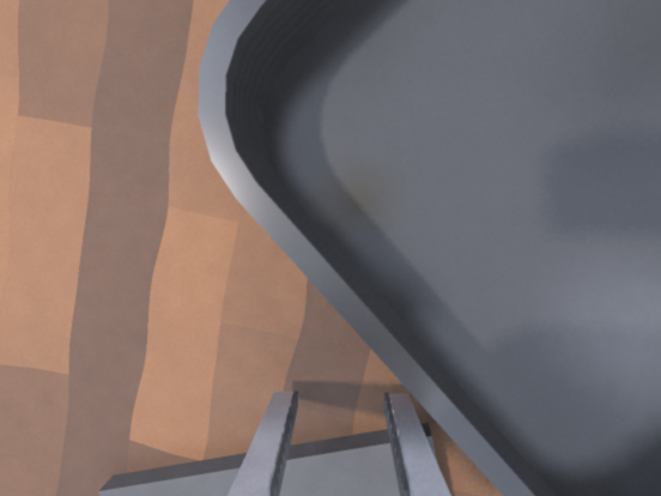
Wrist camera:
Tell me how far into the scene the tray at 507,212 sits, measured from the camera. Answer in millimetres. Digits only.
109
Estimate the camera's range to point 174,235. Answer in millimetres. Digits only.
120
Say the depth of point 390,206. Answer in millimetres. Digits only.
111
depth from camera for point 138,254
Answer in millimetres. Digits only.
121
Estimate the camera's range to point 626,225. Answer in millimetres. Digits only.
107
